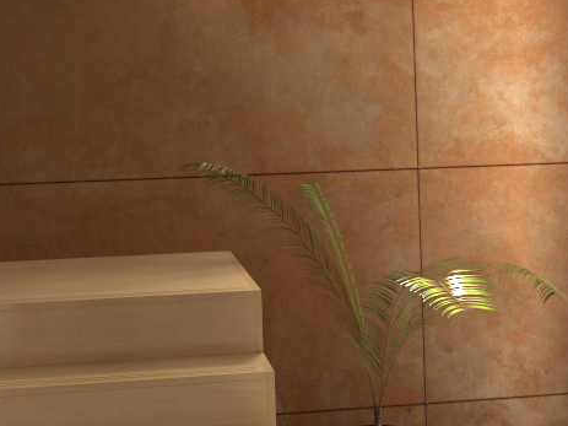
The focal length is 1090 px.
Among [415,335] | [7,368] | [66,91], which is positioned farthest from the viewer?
[415,335]

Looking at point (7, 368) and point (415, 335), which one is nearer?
point (7, 368)

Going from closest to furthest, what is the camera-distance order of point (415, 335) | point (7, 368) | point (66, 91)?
point (7, 368), point (66, 91), point (415, 335)

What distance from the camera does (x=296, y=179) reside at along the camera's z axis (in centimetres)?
419

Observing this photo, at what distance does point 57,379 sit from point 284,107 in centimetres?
160

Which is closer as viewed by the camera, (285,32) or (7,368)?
(7,368)

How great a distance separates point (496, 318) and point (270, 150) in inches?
44.0

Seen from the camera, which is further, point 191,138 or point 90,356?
point 191,138

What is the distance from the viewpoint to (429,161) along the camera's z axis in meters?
4.25

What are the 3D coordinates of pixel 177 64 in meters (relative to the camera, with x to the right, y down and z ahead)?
(-0.40, -0.56, 4.09)

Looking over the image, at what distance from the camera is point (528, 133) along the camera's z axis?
4.30 m

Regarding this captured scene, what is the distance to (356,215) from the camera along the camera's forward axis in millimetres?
4229

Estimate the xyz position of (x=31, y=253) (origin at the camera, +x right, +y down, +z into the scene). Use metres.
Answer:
(-0.94, 0.15, 4.07)

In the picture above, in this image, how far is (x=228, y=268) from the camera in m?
3.68

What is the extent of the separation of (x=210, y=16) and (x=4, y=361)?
160 cm

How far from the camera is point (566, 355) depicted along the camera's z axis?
4.39 metres

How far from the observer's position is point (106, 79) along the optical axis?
4.06 m

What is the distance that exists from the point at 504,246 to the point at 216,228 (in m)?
1.14

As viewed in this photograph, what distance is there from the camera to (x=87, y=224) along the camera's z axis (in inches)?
161

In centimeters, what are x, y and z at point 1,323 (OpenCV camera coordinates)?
(-79, 31, 309)

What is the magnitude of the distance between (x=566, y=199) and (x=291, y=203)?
111cm

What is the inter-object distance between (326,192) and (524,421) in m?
1.21

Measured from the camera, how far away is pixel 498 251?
4.32 metres
